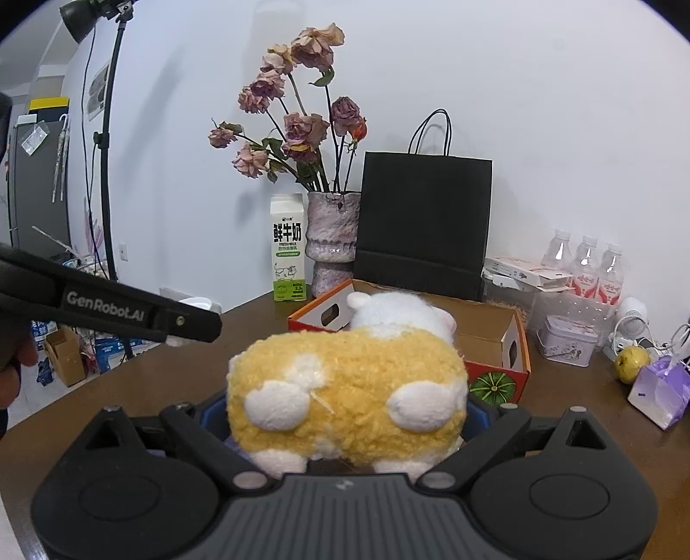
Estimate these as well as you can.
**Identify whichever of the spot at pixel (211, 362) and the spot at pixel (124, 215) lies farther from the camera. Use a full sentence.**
Ranking the spot at pixel (211, 362) and the spot at pixel (124, 215) by depth, the farther comes out as the spot at pixel (124, 215).

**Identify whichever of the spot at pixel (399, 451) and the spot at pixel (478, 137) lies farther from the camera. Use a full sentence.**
Ranking the spot at pixel (399, 451) and the spot at pixel (478, 137) by depth, the farther comes out as the spot at pixel (478, 137).

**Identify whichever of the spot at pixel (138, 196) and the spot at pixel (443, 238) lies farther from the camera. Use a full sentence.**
Ranking the spot at pixel (138, 196) and the spot at pixel (443, 238) by depth, the farther comes out as the spot at pixel (138, 196).

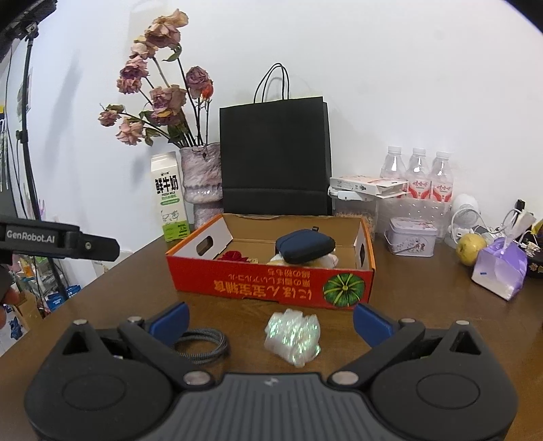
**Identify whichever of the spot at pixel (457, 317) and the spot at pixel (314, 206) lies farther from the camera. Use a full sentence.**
Ranking the spot at pixel (457, 317) and the spot at pixel (314, 206) by depth, the farther comes out as the spot at pixel (314, 206).

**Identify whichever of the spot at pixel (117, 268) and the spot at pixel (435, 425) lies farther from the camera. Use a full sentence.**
Ranking the spot at pixel (117, 268) and the spot at pixel (435, 425) by depth, the farther comes out as the spot at pixel (117, 268).

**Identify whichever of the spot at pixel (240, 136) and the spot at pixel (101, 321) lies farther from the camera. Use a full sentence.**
Ranking the spot at pixel (240, 136) and the spot at pixel (101, 321) by depth, the farther comes out as the spot at pixel (240, 136).

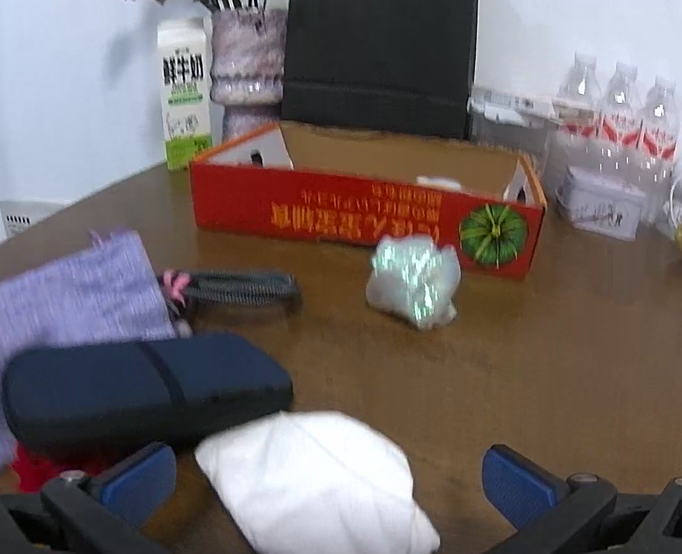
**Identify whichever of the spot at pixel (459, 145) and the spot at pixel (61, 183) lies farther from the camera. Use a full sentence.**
Ranking the spot at pixel (459, 145) and the spot at pixel (61, 183) by depth, the farther comes out as the spot at pixel (61, 183).

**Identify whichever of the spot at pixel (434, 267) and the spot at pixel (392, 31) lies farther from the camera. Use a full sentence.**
Ranking the spot at pixel (434, 267) and the spot at pixel (392, 31) by depth, the farther comes out as the spot at pixel (392, 31).

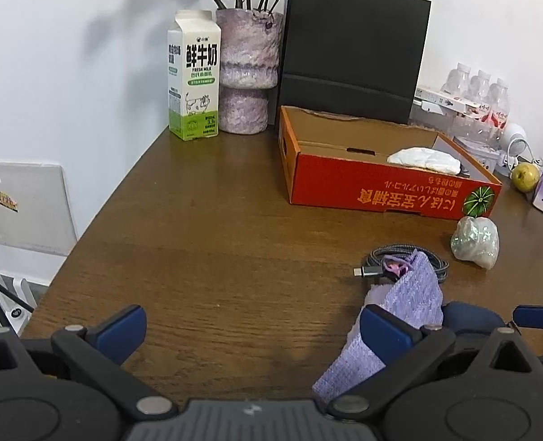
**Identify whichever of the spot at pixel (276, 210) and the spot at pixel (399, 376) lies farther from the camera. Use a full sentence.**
Ranking the spot at pixel (276, 210) and the spot at pixel (399, 376) by depth, the farther comes out as the spot at pixel (276, 210).

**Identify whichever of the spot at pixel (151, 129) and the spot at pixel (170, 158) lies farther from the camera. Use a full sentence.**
Ranking the spot at pixel (151, 129) and the spot at pixel (170, 158) by depth, the farther comes out as the spot at pixel (151, 129).

